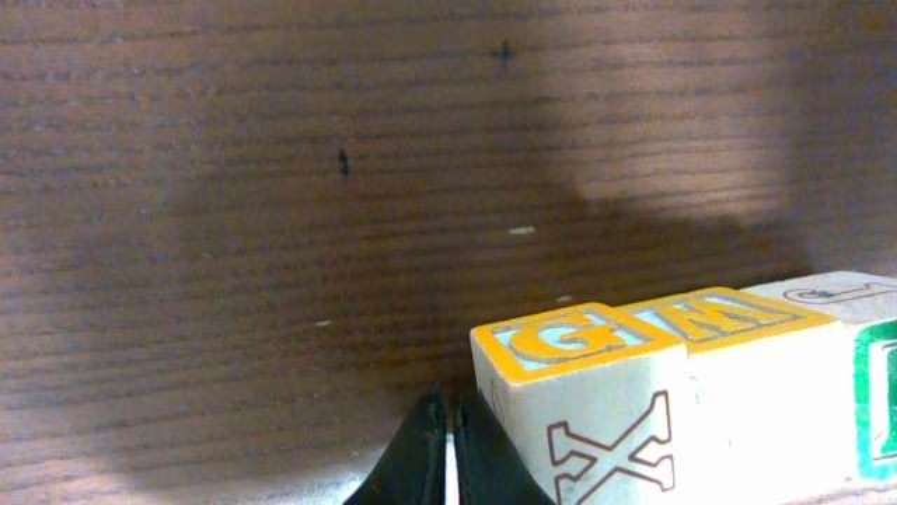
- To line the hand up with the yellow-faced block @ (x=580, y=369), how far left or right, and how far up or down?
a. 21 mm left; 25 mm down b. 21 mm right; 25 mm down c. 21 mm left; 25 mm up d. 21 mm right; 25 mm up
- d.
